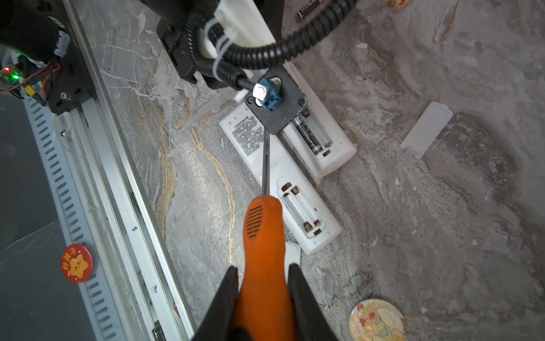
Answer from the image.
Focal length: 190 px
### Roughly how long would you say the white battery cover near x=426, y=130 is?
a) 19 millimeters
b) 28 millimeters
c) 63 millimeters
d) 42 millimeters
c)

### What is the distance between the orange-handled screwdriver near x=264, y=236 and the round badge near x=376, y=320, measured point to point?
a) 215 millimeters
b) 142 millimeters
a)

